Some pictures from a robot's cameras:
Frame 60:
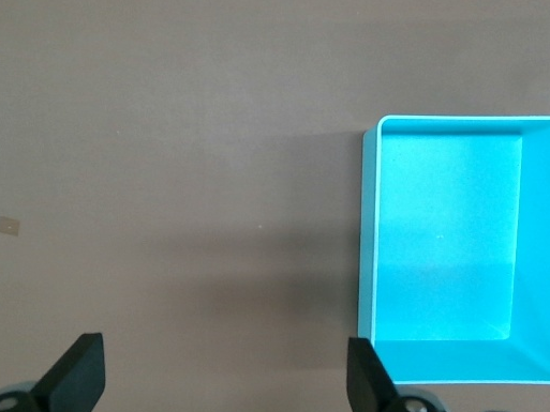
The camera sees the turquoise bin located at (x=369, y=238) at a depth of 53 centimetres.
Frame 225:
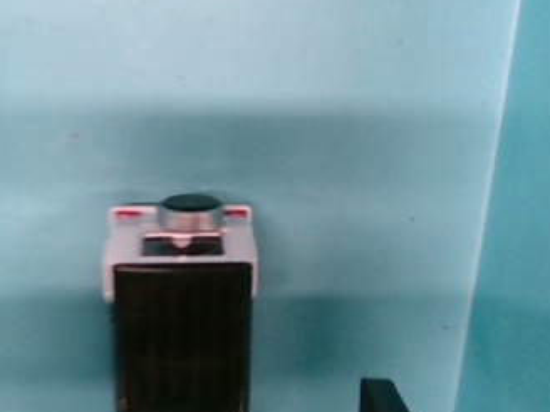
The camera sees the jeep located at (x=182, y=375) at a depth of 21 centimetres.
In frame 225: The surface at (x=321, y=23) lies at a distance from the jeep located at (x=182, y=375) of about 13 centimetres.
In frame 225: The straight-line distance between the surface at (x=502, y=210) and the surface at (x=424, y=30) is 7 centimetres.
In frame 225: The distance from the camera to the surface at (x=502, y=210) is 26 centimetres.
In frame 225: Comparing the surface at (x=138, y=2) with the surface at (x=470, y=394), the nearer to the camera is the surface at (x=138, y=2).
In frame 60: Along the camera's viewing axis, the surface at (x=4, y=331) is 58 centimetres out.
